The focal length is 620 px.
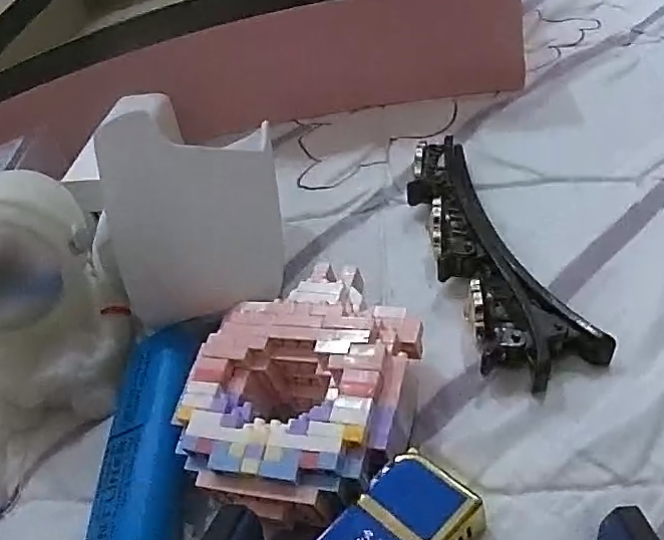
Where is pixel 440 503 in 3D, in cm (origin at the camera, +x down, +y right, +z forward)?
(4.3, 2.0, 10.8)

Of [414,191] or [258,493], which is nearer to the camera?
[258,493]

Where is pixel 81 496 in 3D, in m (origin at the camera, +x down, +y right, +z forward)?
(0.056, -0.067, 0.144)

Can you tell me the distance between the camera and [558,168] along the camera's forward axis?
0.184 m

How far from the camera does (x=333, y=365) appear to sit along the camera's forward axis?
0.128 meters

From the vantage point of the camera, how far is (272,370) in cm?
13.8

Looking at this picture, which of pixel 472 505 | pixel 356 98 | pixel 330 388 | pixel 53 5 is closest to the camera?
pixel 472 505

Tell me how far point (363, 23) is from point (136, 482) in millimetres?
166

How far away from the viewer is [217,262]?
156 mm

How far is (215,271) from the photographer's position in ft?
0.510

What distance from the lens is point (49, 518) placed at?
5.59 inches

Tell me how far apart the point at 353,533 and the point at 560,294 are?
0.081 meters

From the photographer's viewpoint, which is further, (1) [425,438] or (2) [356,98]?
(2) [356,98]

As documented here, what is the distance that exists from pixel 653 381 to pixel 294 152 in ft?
0.485

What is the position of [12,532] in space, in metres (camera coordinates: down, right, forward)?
(0.066, -0.090, 0.142)

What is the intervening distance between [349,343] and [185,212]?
56 mm

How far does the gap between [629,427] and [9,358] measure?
16.0 centimetres

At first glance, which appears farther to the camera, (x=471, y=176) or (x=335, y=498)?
(x=471, y=176)

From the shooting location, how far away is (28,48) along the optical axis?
0.348 metres

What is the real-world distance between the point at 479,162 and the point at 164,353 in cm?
11.2

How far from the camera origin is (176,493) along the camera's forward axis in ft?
0.426

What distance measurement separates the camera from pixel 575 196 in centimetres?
17.3

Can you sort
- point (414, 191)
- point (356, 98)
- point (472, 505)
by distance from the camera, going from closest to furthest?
point (472, 505)
point (414, 191)
point (356, 98)
